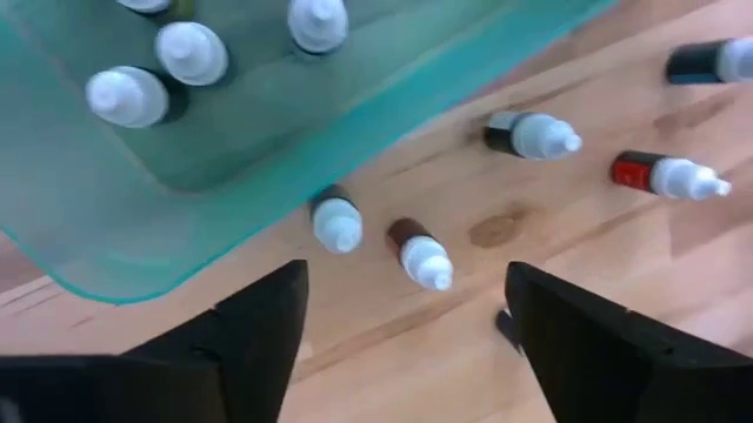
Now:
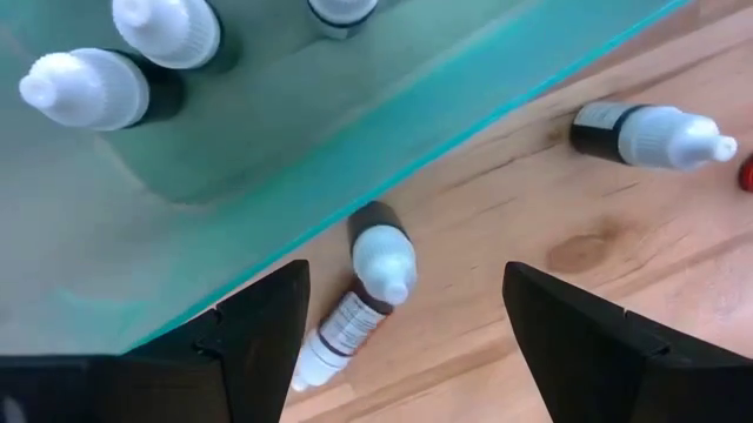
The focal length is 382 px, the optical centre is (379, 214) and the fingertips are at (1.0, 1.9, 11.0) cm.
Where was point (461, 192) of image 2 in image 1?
[402, 177]
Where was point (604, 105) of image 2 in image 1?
[507, 112]
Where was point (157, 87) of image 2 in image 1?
[174, 97]
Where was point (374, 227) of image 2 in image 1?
[331, 199]
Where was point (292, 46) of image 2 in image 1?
[276, 68]
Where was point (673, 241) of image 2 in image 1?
[567, 222]
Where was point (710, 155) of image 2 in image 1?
[564, 147]
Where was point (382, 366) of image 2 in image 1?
[336, 322]
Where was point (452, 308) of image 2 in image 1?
[395, 274]
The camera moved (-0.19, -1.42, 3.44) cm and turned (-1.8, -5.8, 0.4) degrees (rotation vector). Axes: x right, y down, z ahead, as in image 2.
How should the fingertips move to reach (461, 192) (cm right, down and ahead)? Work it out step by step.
Same point in image 1: (402, 177)
Lens distortion: small
With the camera's turn undone = (402, 177) rotated by (1.8, 5.8, -0.4) degrees = (441, 164)
Shift in y = 164 − 192 = -28 px
Pixels from centre = 164 − 214 = -50 px
Depth = (focal length × move down − pixels from centre × move ahead) / shift = (382 × (-1.42) − (-50) × 3.44) / (-28) = (-542.44 − (-172)) / (-28) = -370.44 / (-28) = 13.2 cm
Right of the camera = (x − centre x) × depth / focal length = (461 − 379) × 13.2 / 382 = 2.8 cm
Down from the camera = (y − centre y) × depth / focal length = (192 − 214) × 13.2 / 382 = -0.8 cm
Offset = (right, down, depth) − fingertips = (2.8, -0.8, 13.2) − (1.0, 1.9, 11.0) = (1.8, -2.7, 2.2) cm
Between the fingers? no
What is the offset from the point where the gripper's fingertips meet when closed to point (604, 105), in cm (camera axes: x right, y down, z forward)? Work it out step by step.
Same point in image 1: (507, 112)
Lens distortion: small
With the camera's turn undone = (507, 112) rotated by (1.8, 5.8, -0.4) degrees = (552, 93)
Shift in x = 552 − 604 = -52 px
Pixels from centre = 552 − 379 = 173 px
Depth = (focal length × move right − pixels from centre × move ahead) / shift = (382 × (-0.19) − 173 × 3.44) / (-52) = (-72.58 − 595.12) / (-52) = -667.7 / (-52) = 12.8 cm
Right of the camera = (x − centre x) × depth / focal length = (604 − 379) × 12.8 / 382 = 7.5 cm
Down from the camera = (y − centre y) × depth / focal length = (105 − 214) × 12.8 / 382 = -3.7 cm
Offset = (right, down, depth) − fingertips = (7.5, -3.7, 12.8) − (1.0, 1.9, 11.0) = (6.5, -5.6, 1.8) cm
Between the fingers? no
